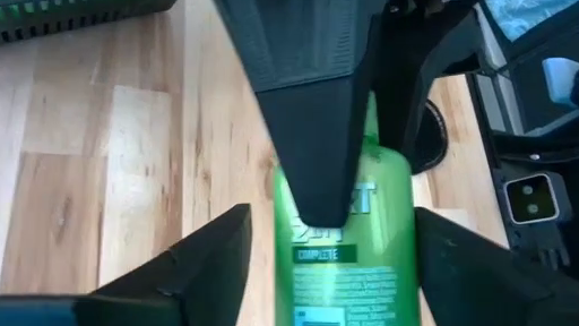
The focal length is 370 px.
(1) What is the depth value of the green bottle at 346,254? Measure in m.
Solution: ~0.090 m
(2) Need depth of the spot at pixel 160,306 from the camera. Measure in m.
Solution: ~0.054 m
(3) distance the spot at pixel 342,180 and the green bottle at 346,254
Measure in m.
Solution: ~0.018 m
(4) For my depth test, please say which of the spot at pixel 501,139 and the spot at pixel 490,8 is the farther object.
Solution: the spot at pixel 490,8
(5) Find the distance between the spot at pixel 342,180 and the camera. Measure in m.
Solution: ~0.087 m
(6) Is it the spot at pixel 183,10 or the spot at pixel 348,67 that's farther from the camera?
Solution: the spot at pixel 183,10
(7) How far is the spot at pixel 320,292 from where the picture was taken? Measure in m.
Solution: ~0.089 m
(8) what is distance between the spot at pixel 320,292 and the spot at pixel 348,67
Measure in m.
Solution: ~0.054 m
